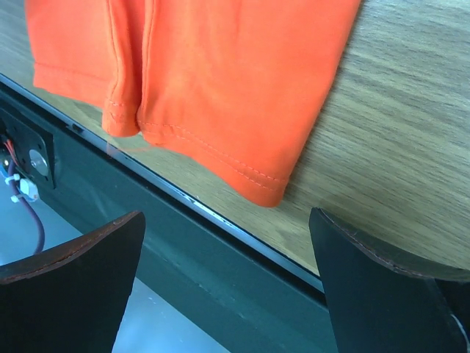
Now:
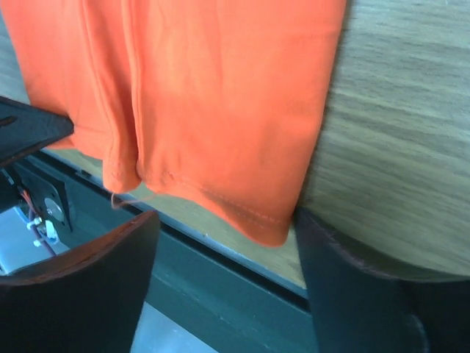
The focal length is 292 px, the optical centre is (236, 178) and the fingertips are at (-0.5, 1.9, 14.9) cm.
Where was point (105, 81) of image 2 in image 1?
[117, 14]
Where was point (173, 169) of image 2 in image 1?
[175, 121]
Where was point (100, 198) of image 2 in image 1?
[90, 154]
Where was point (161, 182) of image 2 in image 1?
[160, 134]
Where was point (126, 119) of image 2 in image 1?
[134, 60]
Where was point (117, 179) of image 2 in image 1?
[116, 121]
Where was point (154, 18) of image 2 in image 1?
out of view
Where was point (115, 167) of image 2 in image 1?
[116, 107]
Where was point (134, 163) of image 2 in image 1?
[135, 109]
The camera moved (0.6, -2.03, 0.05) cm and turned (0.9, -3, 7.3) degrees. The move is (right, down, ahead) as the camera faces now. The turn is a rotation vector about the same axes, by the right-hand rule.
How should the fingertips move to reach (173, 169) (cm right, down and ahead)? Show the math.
In image 1: (175, 121)
Lens distortion: small
With the camera's turn undone = (175, 121) rotated by (-0.9, 3, -7.3) degrees = (185, 133)
Disparity in y = 133 - 169 = -36 px
Pixels from centre = 133 - 178 = -45 px
Depth = (focal length * move down - pixels from centre * move ahead) / disparity = (292 * (-2.03) - (-45) * 0.05) / (-36) = (-592.76 - (-2.25)) / (-36) = -590.51 / (-36) = 16.4 cm
Right of the camera = (x - centre x) * depth / focal length = (173 - 236) * 16.4 / 292 = -3.5 cm
Down from the camera = (y - centre y) * depth / focal length = (169 - 178) * 16.4 / 292 = -0.5 cm
From the fingertips = (right, down, depth) - fingertips = (-3.5, -0.5, 16.4) - (-0.5, 1.9, 14.9) = (-3.0, -2.4, 1.5) cm
Would the fingertips close on that exact spot? no
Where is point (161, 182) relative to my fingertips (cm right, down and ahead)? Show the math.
In image 1: (160, 134)
Lens distortion: small
With the camera's turn undone = (160, 134) rotated by (-0.9, 3, -7.3) degrees = (172, 148)
Disparity in y = 148 - 182 = -34 px
Pixels from centre = 148 - 178 = -30 px
Depth = (focal length * move down - pixels from centre * move ahead) / disparity = (292 * (-2.03) - (-30) * 0.05) / (-34) = (-592.76 - (-1.5)) / (-34) = -591.26 / (-34) = 17.4 cm
Right of the camera = (x - centre x) * depth / focal length = (161 - 236) * 17.4 / 292 = -4.5 cm
Down from the camera = (y - centre y) * depth / focal length = (182 - 178) * 17.4 / 292 = 0.2 cm
From the fingertips = (right, down, depth) - fingertips = (-4.5, 0.2, 17.4) - (-0.5, 1.9, 14.9) = (-4.0, -1.7, 2.5) cm
Would the fingertips close on that exact spot? no
